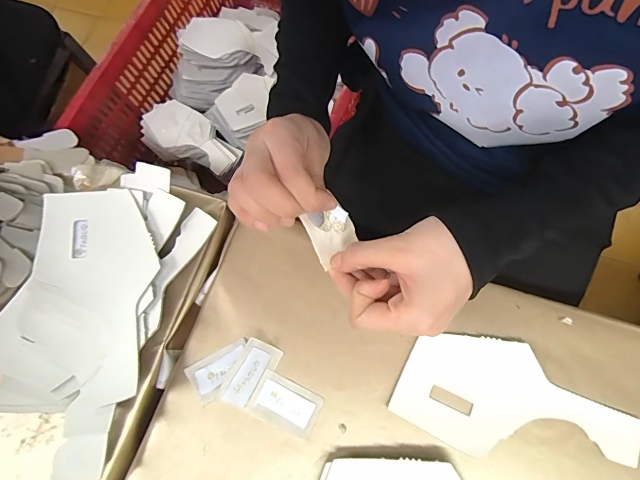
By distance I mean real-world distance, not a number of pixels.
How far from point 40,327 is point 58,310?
0.018 m

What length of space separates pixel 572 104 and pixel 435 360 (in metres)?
0.212

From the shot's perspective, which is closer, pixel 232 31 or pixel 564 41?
pixel 564 41

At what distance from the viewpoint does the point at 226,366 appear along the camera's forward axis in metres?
0.336

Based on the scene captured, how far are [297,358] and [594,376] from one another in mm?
244

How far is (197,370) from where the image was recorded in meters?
0.338

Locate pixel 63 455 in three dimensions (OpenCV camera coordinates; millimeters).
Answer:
(-183, 155, 297)

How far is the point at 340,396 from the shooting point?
0.320 meters

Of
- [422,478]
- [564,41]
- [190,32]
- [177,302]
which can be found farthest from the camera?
[190,32]

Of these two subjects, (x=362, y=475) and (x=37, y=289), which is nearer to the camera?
(x=362, y=475)

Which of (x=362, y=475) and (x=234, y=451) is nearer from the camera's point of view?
(x=362, y=475)

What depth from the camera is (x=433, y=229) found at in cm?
23.8

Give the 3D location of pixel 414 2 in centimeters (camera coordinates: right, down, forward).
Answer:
(6.7, -16.5, 26.6)

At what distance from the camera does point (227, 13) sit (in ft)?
2.630

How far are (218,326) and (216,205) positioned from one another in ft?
0.378

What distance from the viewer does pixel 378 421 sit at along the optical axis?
0.310 m

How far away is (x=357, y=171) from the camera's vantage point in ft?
1.428

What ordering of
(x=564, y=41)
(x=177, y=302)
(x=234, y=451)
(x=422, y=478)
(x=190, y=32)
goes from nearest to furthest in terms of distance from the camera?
(x=564, y=41), (x=422, y=478), (x=234, y=451), (x=177, y=302), (x=190, y=32)

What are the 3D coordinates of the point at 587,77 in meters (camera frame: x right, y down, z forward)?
(0.156, -0.095, 0.215)

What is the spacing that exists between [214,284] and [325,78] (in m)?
0.212

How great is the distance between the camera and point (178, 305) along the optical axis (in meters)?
0.355

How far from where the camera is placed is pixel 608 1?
7.36 inches

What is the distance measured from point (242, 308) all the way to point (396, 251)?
0.166m
